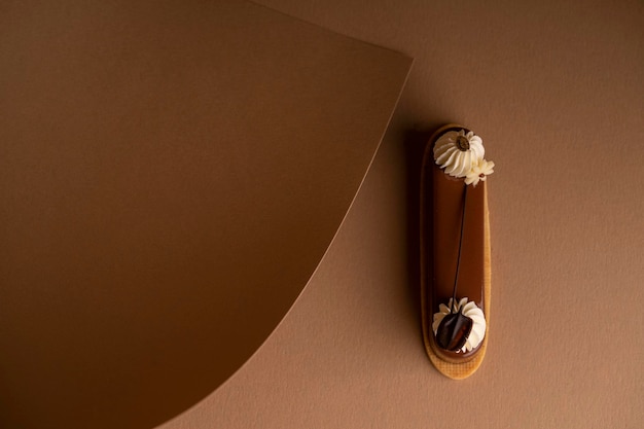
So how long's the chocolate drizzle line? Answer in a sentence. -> Lengthwise, the chocolate drizzle line comes in at around 6.7 centimetres.
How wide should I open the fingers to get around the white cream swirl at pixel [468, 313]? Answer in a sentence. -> The white cream swirl at pixel [468, 313] is roughly 2.8 centimetres across.
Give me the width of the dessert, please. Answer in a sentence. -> The width across the dessert works out to 3.6 centimetres.
